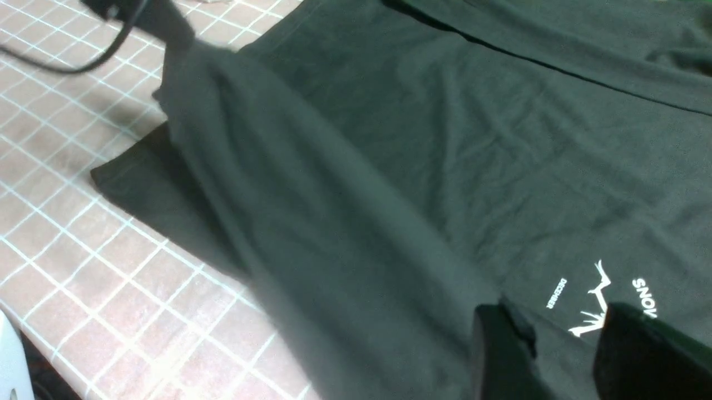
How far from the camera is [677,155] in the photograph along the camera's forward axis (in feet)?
1.52

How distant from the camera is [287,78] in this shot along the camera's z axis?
1.893 feet

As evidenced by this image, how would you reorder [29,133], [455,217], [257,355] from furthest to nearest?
[29,133], [455,217], [257,355]

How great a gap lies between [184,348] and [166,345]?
1.6cm

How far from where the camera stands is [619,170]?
45.8 cm

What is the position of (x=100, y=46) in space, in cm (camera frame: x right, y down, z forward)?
(-33.9, -20.8, 64.6)

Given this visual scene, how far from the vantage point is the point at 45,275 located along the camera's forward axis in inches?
18.05

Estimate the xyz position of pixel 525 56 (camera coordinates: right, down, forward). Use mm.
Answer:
(173, -167, 552)

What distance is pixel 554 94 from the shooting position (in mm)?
519

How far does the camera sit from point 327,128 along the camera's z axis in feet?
1.72

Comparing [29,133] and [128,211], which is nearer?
[128,211]

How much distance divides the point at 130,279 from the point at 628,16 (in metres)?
0.59

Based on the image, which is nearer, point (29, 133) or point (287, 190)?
point (287, 190)

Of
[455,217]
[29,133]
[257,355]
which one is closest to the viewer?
[257,355]

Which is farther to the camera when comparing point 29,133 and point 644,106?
point 29,133

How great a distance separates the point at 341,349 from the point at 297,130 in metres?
0.24

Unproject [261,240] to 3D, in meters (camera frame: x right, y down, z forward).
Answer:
(-0.094, 0.028, 0.454)

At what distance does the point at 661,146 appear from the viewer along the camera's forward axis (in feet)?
1.55

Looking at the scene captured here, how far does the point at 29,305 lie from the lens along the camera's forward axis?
44.2cm

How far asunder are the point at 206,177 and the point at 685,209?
1.438 ft

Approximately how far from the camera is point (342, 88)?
557 mm

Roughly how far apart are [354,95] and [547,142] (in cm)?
20.6

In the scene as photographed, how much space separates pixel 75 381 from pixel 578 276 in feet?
1.33
